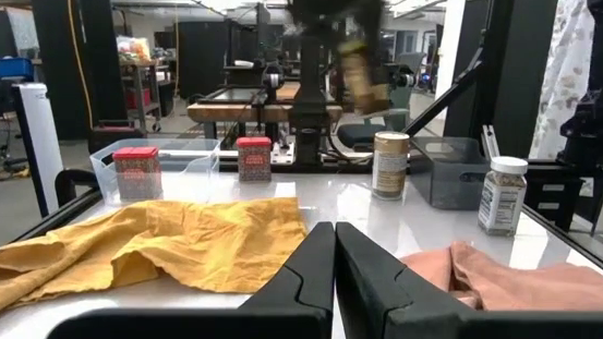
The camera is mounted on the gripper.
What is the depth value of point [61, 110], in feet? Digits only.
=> 12.0
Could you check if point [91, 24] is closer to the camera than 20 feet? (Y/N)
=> Y
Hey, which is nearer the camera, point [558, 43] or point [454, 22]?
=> point [558, 43]
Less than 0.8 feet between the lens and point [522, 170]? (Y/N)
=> N
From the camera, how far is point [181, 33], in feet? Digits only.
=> 13.6
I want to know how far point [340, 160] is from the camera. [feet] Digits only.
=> 2.6
